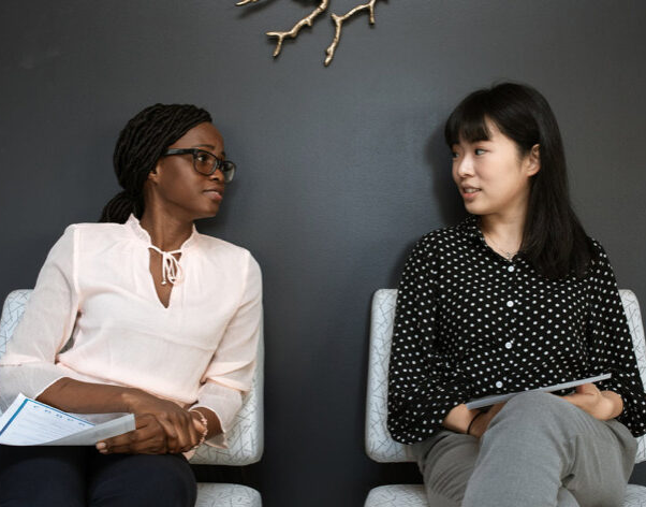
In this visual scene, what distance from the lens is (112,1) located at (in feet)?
6.87

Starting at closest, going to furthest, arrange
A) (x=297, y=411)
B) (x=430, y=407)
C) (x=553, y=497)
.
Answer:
1. (x=553, y=497)
2. (x=430, y=407)
3. (x=297, y=411)

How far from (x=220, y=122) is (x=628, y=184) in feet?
3.88

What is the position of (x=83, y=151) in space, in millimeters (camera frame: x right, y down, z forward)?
(-698, -295, 2085)

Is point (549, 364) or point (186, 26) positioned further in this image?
point (186, 26)

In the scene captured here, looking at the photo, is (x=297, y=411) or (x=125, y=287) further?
(x=297, y=411)

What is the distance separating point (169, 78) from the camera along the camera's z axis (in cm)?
208

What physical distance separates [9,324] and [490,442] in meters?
1.24

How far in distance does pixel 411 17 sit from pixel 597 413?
46.5 inches

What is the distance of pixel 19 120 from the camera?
2094mm

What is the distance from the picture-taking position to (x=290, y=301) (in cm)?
206

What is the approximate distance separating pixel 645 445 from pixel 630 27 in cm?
117

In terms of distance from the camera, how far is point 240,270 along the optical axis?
1821mm

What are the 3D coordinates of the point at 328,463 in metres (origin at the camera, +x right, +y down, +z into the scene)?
(0.02, 0.60, 2.05)

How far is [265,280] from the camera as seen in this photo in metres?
2.06

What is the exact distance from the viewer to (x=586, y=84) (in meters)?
2.09

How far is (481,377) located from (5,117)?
1.53m

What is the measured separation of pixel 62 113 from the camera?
2091 millimetres

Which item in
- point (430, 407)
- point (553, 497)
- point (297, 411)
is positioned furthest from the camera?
point (297, 411)

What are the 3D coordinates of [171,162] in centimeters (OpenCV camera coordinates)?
(-38, -23, 180)

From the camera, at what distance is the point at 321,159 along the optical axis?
2060 mm

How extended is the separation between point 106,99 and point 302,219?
2.20 feet

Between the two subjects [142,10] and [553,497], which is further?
[142,10]
